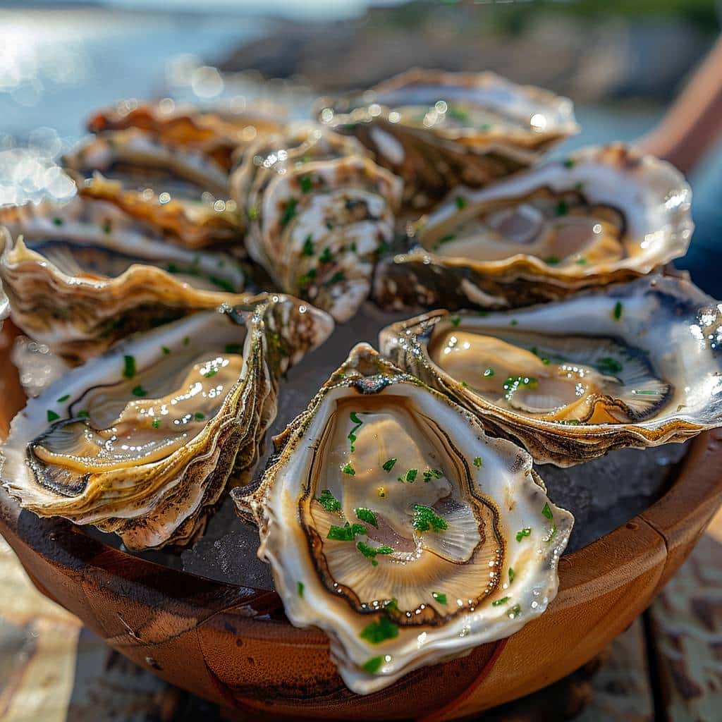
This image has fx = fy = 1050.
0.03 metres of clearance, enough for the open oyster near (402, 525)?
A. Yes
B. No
B
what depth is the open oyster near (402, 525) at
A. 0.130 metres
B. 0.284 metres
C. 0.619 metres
B
